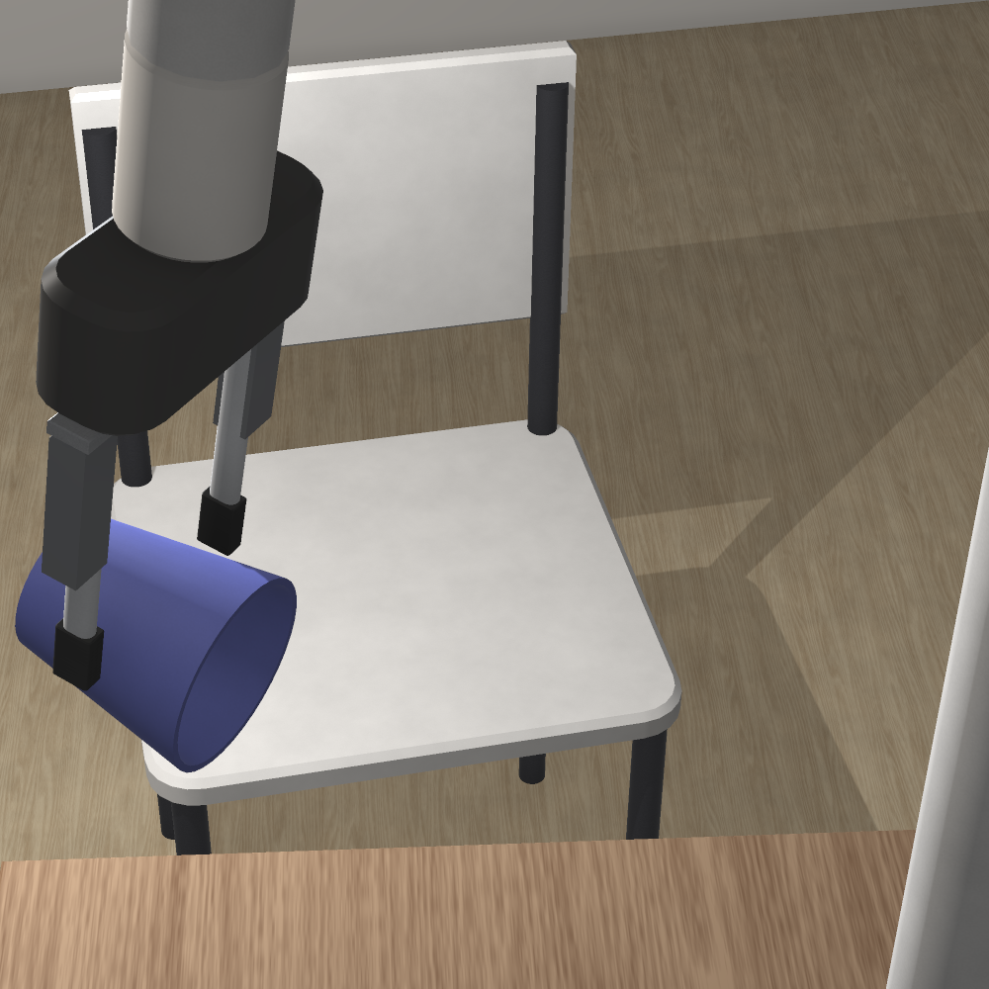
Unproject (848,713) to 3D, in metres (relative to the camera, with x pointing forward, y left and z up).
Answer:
(2.510, -0.389, -0.241)

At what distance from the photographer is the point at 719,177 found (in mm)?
3424

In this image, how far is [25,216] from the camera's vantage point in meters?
3.316

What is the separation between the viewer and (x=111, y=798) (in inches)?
94.32

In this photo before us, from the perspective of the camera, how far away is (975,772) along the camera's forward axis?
685 millimetres

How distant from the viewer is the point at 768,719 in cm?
250.1

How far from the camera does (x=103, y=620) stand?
2.767ft

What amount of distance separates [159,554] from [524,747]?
39.32 inches

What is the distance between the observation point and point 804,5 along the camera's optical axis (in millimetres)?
3832

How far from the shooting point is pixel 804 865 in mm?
1160

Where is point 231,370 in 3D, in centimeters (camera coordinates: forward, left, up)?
(84.1, 9.7, 4.6)

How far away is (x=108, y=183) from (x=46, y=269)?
117.6 cm

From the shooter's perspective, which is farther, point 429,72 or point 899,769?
point 899,769

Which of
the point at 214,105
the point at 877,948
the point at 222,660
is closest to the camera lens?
the point at 214,105

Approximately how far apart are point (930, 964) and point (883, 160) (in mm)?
2843

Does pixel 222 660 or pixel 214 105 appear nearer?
pixel 214 105

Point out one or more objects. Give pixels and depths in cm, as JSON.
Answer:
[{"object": "cup", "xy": [172, 640], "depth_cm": 83.2}]

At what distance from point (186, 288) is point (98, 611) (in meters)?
0.169
